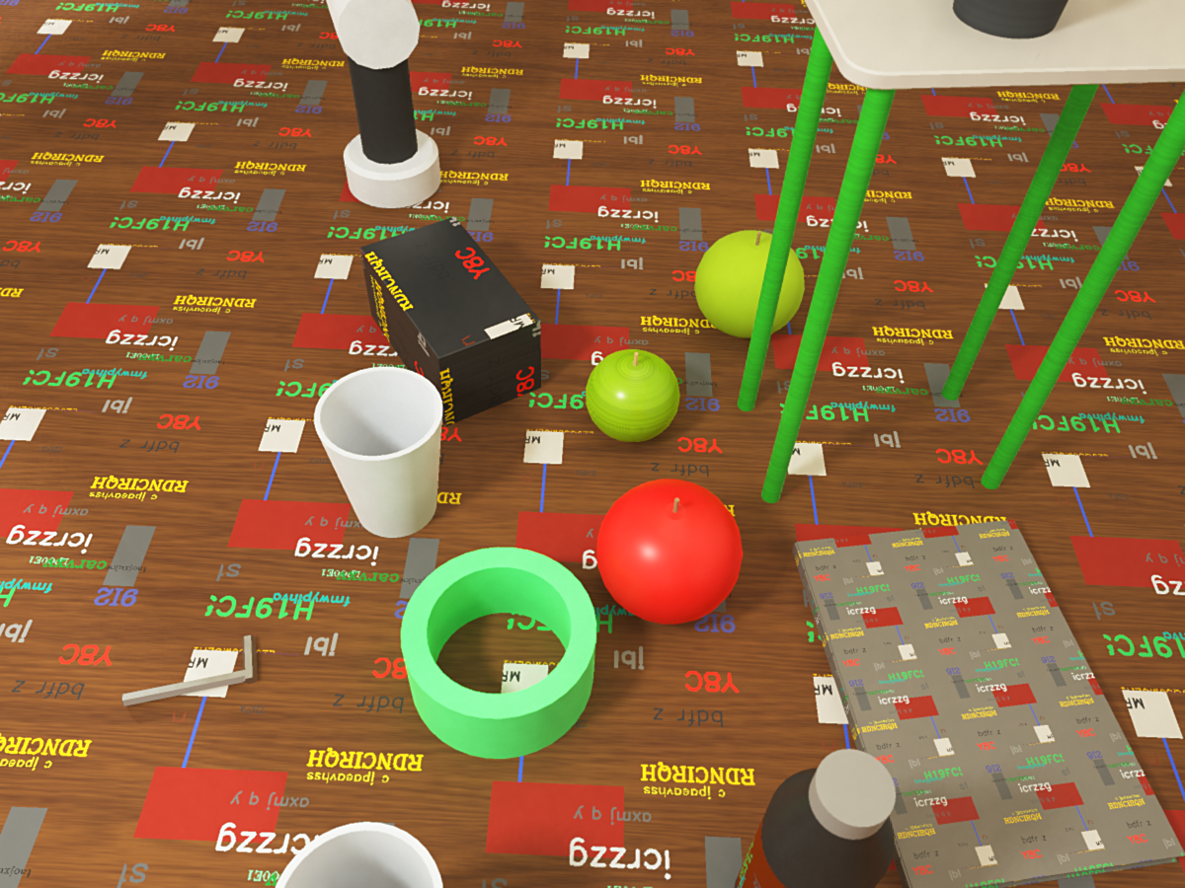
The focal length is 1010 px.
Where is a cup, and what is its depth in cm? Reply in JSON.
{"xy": [382, 428], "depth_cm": 62.3}
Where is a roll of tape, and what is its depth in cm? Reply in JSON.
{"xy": [482, 596], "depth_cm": 57.3}
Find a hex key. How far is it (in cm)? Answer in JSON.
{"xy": [202, 683], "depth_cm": 54.9}
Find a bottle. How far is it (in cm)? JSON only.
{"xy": [826, 828], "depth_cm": 38.2}
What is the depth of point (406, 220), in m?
0.829
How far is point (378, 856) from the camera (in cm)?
42.2
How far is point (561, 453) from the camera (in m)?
0.672
